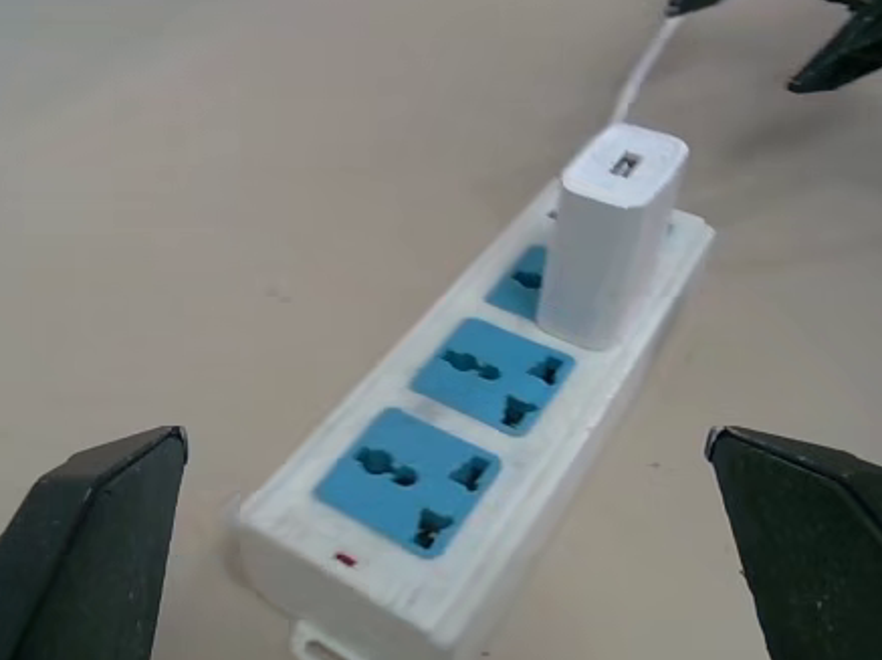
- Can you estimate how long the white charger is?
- approximately 2.2 inches
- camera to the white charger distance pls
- approximately 7.4 inches
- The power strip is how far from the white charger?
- approximately 2.5 inches
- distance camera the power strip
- approximately 7.5 inches
